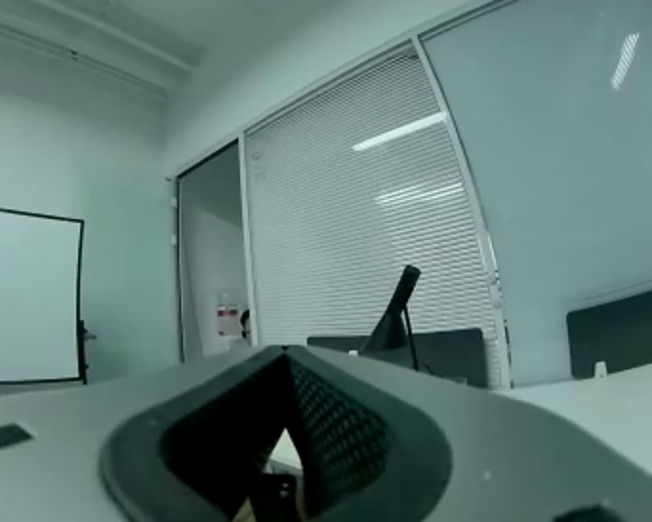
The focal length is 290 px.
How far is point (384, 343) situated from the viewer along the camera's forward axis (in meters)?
0.847

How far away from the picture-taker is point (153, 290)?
80.75 inches

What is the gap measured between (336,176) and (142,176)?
176.3 centimetres

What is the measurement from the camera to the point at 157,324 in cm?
203.5

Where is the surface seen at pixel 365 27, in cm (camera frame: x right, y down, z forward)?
(24.9, -127.0, 127.2)

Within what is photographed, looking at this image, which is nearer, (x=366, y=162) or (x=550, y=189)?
(x=550, y=189)

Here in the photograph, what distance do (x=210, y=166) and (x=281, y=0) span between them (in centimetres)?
143.4

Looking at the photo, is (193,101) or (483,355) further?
(193,101)

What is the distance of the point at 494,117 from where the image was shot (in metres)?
1.018

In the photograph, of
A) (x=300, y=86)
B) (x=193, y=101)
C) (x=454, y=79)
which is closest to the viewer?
(x=454, y=79)

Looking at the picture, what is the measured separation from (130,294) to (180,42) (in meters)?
2.312

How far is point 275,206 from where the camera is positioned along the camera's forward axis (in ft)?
5.339

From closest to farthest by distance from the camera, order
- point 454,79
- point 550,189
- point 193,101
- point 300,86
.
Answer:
point 550,189 → point 454,79 → point 300,86 → point 193,101

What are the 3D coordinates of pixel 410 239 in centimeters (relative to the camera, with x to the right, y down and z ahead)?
(36.8, -8.9, 123.3)

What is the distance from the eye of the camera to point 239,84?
1.801m

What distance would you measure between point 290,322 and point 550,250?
1.241 metres

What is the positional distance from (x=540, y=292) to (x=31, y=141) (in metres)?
3.115

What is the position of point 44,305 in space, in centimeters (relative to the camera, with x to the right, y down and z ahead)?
(-115.1, 23.9, 88.9)

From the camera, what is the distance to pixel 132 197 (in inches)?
78.20

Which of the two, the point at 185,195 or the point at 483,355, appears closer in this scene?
the point at 483,355

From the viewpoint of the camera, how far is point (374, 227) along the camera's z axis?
4.332 ft

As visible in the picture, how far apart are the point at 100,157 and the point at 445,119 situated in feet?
8.024

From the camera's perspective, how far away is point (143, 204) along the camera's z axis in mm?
2059
